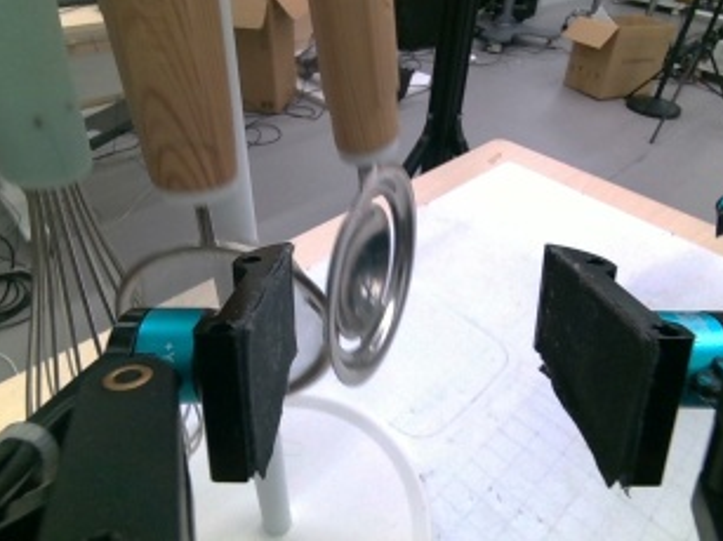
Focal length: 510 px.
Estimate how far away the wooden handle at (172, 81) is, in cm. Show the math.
Real size ≈ 2.2 cm
Edges: (123, 88), (226, 74)
Size in pixels = sqrt((226 - 123)^2 + (88 - 74)^2) = 104 px
Distance from the camera = focal length * real size / size in pixels = 510 * 2.2 / 104 = 10.8 cm
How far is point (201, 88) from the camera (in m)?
0.114
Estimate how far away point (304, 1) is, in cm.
230.3
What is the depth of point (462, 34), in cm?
147.2
